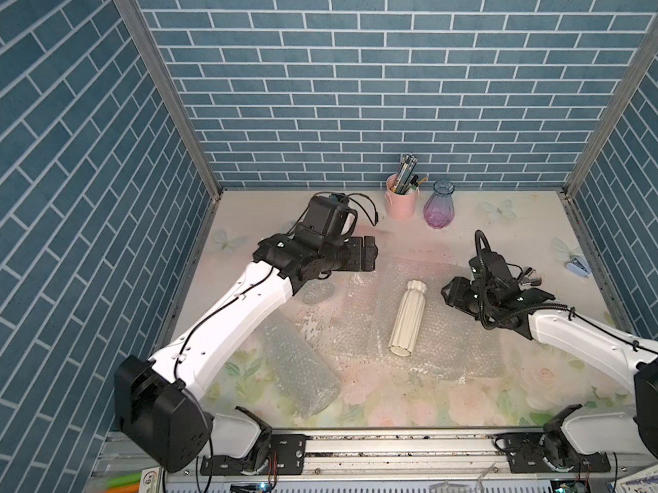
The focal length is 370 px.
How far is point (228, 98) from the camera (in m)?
1.013
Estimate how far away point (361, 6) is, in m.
0.836
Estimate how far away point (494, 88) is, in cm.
99.5
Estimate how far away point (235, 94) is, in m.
1.006
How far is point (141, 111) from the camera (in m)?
0.892
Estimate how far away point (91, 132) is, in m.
0.732
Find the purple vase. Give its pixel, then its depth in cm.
(438, 208), 107.2 cm
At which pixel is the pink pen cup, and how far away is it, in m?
(401, 206), 1.097 m
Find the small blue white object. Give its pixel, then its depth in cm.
(578, 265), 103.1 cm
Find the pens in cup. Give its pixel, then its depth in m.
(407, 181), 1.101 m
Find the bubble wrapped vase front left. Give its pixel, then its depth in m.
(308, 384), 0.765 m
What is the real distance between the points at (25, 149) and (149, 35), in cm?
42.9
